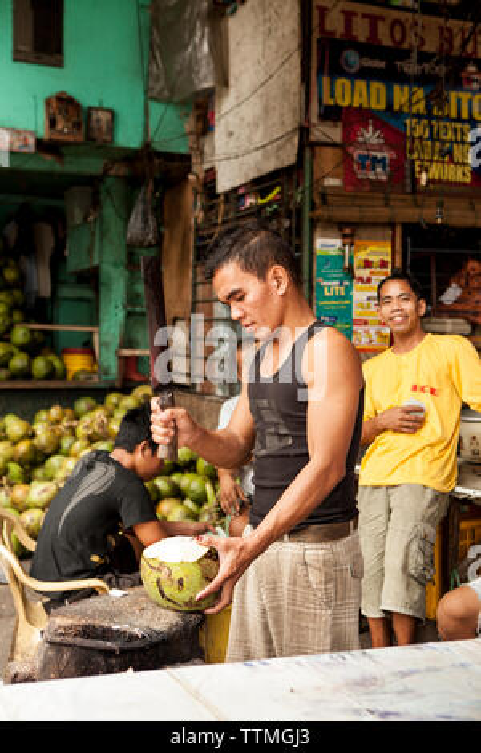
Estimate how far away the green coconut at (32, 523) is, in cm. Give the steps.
Edges: (42, 509), (31, 537)
True span ≈ 21.9 cm
Apparent span = √((42 - 31)² + (537 - 509)²) = 30 px
Focal length ≈ 740 px
Depth = focal length × true span / apparent span = 740 × 21.9 / 30 = 540.2 cm
